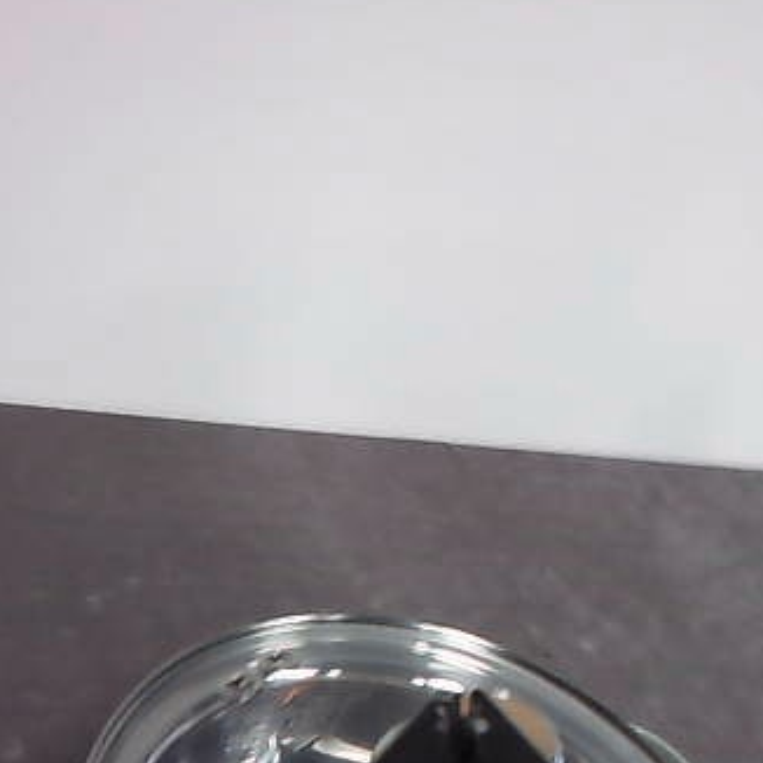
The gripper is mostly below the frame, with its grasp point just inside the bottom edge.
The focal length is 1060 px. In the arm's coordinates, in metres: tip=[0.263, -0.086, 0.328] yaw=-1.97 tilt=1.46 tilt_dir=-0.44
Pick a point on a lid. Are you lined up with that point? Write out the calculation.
Lid: pixel (282, 757)
Where the gripper would land if it went straight down: below the picture
Gap right in the picture ≈ -0.008 m
Gap up in the picture ≈ 0.207 m
Picture right, in the arm's axes = (cos(yaw), sin(yaw)) = (cos(-1.97), sin(-1.97)) = (-0.389, -0.921)
Picture up, in the arm's axes = (-sin(yaw), cos(yaw)) = (0.921, -0.389)
Move = gap right × picture right + gap up × picture up = -0.008 × (-0.389, -0.921) + 0.207 × (0.921, -0.389) = (0.194, -0.073) m
Target = tip + move = (0.263, -0.086) + (0.194, -0.073) = (0.457, -0.159) m
Distance to move = √(0.194² + (-0.073)²) = 0.207 m
Lined up (within 0.02 m)? 0.207 ≥ 0.02, so no
